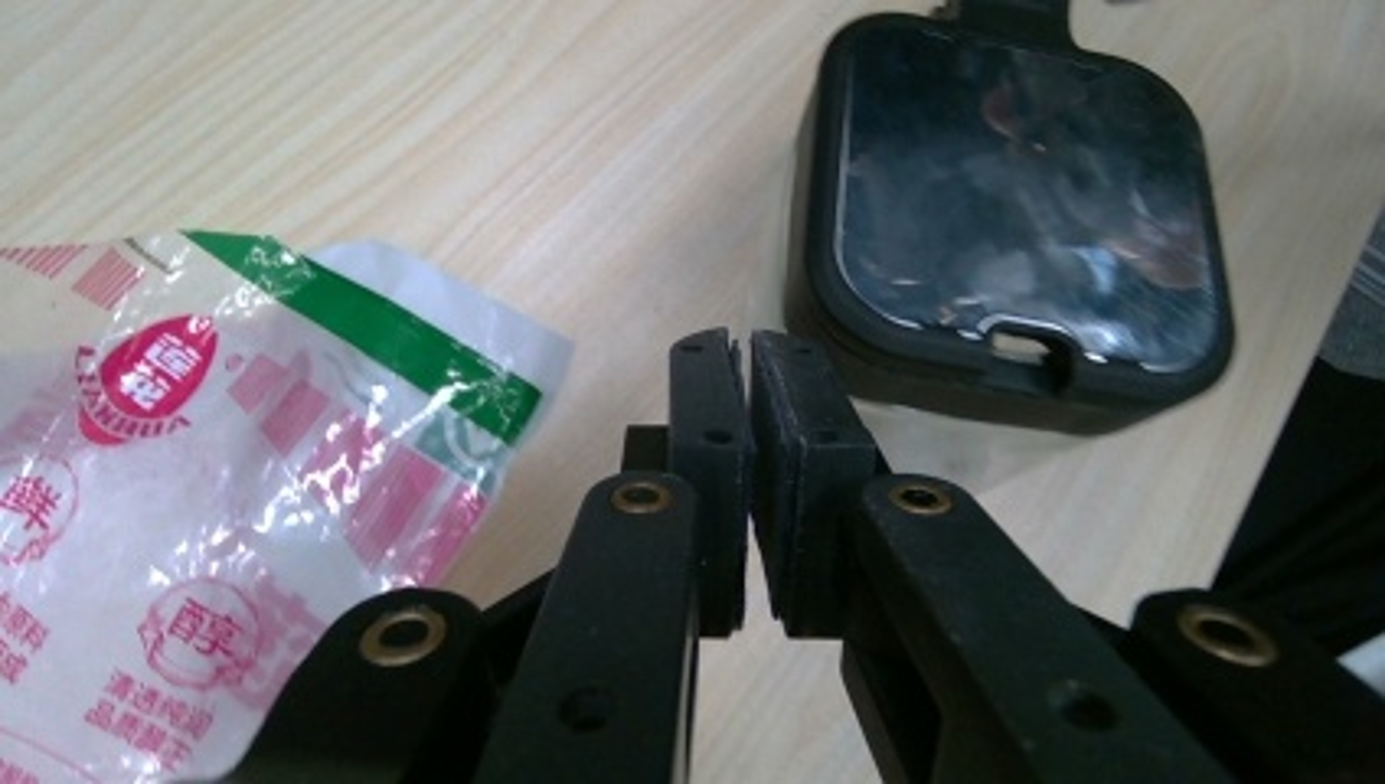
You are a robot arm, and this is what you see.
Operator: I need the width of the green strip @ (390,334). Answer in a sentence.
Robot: The real-world width of the green strip @ (390,334) is close to 1.0 centimetres.
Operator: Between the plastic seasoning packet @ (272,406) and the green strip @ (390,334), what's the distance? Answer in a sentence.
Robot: In the real scene, the plastic seasoning packet @ (272,406) and the green strip @ (390,334) are separated by 2.6 centimetres, point to point.
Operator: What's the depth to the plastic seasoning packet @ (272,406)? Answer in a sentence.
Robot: In camera coordinates, the plastic seasoning packet @ (272,406) has a depth of 13.5 centimetres.
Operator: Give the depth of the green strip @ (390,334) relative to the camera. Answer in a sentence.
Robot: Looking through the camera, the green strip @ (390,334) is about 13.9 centimetres away.
